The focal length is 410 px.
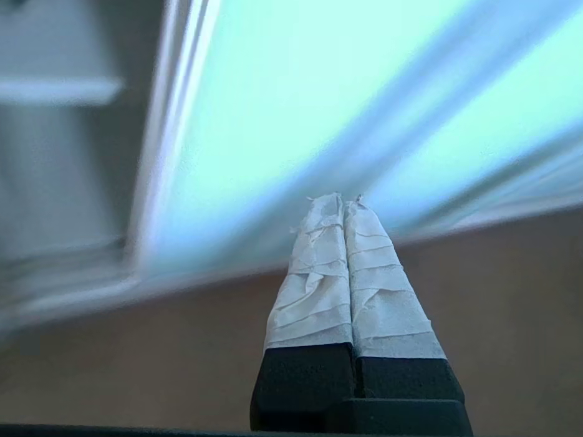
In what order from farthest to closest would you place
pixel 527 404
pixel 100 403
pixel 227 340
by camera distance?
pixel 527 404 → pixel 227 340 → pixel 100 403

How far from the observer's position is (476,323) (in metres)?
1.11

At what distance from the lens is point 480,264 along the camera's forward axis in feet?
3.95

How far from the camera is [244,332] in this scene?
87.6cm

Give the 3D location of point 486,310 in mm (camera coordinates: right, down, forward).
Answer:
(557, 263, 1144)

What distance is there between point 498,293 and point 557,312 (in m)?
0.24

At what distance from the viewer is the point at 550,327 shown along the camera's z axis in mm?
1212

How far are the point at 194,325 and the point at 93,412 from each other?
0.23 metres

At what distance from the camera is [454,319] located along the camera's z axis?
1089mm

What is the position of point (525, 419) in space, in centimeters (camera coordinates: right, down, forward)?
(62.0, 53.3, 104.7)

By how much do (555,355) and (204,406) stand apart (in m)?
1.03

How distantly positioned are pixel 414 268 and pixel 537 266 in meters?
0.50

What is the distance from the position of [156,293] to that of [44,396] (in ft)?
0.83

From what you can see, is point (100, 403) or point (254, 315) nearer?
point (100, 403)

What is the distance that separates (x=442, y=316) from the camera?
1.08m

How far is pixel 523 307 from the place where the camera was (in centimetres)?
120.2

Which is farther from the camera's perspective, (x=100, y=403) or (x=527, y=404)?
(x=527, y=404)

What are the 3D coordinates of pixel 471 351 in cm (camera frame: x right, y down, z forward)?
(48.1, 35.8, 106.9)

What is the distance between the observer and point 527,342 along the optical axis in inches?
45.46

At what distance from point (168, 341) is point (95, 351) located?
13.1 centimetres

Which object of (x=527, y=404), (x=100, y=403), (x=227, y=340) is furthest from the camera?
(x=527, y=404)

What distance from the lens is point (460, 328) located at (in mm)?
1085
